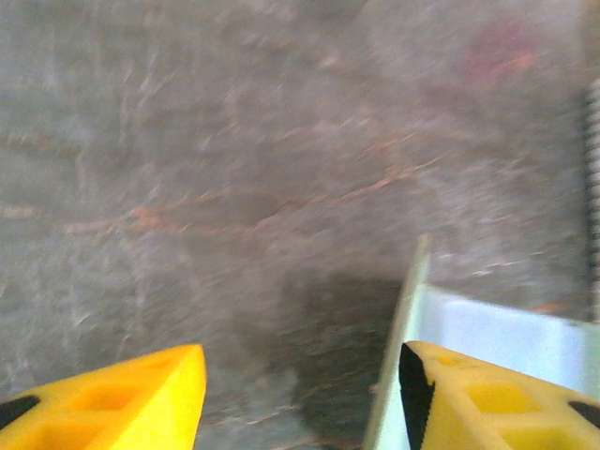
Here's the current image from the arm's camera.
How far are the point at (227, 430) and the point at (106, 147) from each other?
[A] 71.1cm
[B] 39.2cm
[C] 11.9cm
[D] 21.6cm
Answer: C
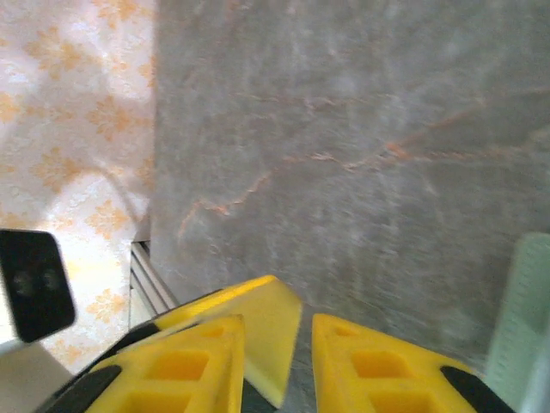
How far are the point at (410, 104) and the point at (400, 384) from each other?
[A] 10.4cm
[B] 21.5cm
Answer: A
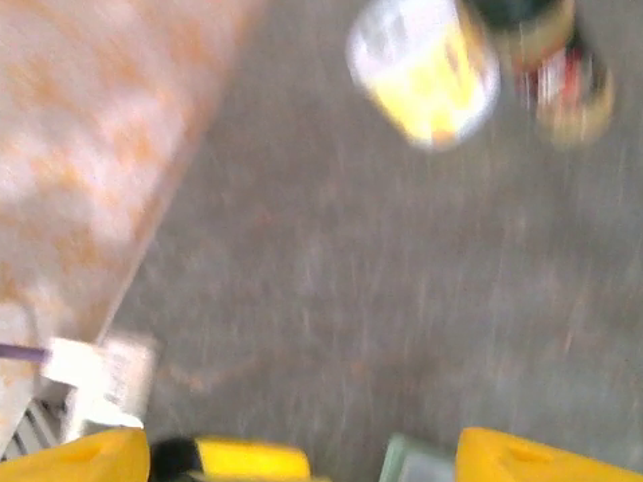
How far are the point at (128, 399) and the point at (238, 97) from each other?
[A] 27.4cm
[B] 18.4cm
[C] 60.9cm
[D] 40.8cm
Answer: D
